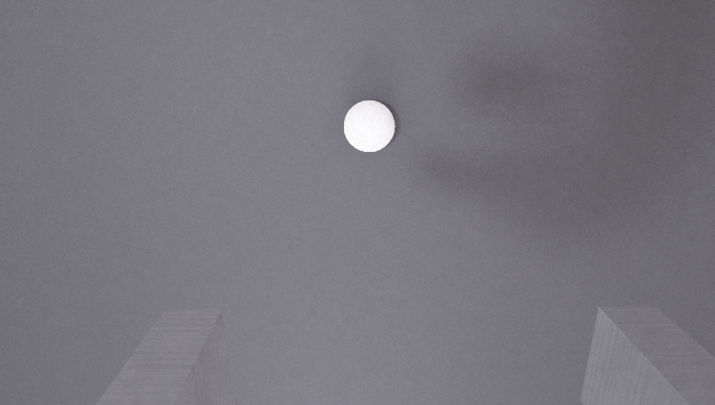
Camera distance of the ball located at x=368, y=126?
0.36 m
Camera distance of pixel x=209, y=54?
0.38 m
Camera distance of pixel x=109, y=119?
0.39 m
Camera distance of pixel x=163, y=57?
0.38 m
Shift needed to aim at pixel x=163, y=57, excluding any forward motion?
left by 0.17 m, then up by 0.05 m
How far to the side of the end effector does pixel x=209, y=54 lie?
left by 0.13 m
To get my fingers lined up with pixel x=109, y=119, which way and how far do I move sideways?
left by 0.23 m
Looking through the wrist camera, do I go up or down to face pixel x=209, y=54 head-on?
up
